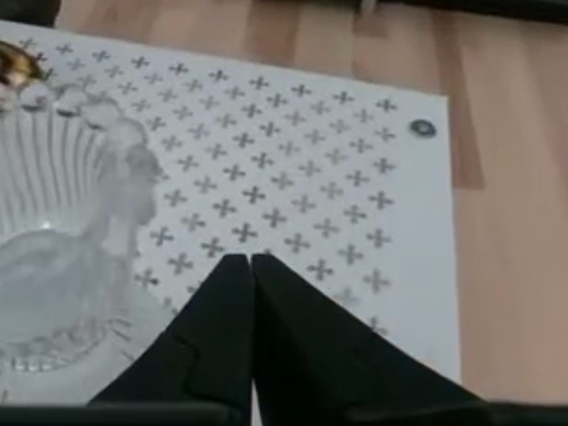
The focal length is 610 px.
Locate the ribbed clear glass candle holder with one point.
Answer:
(23, 240)

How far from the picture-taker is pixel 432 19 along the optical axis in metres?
0.570

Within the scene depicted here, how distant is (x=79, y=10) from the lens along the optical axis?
0.518 meters

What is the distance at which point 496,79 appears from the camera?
1.700ft

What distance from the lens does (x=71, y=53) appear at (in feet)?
0.784

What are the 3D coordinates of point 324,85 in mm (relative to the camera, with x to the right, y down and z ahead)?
(15, -52, 245)

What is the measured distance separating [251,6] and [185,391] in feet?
1.747

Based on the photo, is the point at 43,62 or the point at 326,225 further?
the point at 43,62

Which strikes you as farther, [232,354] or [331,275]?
[331,275]

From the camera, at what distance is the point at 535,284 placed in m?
0.380

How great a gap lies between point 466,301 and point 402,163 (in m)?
0.168

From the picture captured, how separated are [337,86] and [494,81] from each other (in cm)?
31.4

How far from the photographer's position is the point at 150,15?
0.525m

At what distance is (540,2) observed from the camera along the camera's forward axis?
1.898ft

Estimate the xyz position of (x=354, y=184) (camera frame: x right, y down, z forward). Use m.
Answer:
(0.023, -0.010, 0.216)

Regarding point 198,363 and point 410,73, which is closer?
point 198,363

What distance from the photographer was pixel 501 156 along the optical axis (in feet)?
1.490

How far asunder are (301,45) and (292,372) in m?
0.471
